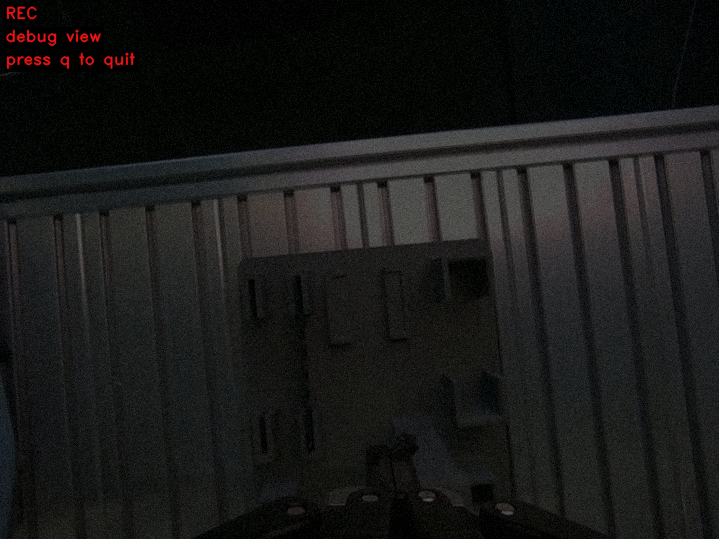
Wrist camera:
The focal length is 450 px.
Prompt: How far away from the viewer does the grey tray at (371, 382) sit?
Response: 36.5 cm from the camera.

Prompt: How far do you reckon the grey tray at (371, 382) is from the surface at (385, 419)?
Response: My estimate is 3.3 cm.

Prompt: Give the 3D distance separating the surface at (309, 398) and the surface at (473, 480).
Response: Roughly 13.8 cm in a straight line.

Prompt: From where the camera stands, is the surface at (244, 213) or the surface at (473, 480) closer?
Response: Should be the surface at (473, 480).

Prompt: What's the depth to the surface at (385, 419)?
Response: Roughly 36.5 cm.

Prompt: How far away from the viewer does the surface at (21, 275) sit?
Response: It's 37.1 cm away.

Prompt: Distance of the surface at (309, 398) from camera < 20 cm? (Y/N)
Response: N

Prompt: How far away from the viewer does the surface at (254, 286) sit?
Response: I'd say 35.0 cm.

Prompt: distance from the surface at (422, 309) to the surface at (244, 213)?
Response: Somewhere around 17.0 cm.

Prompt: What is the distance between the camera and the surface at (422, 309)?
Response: About 36.7 cm from the camera.

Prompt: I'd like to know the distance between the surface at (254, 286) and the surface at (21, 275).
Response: The distance is about 20.3 cm.

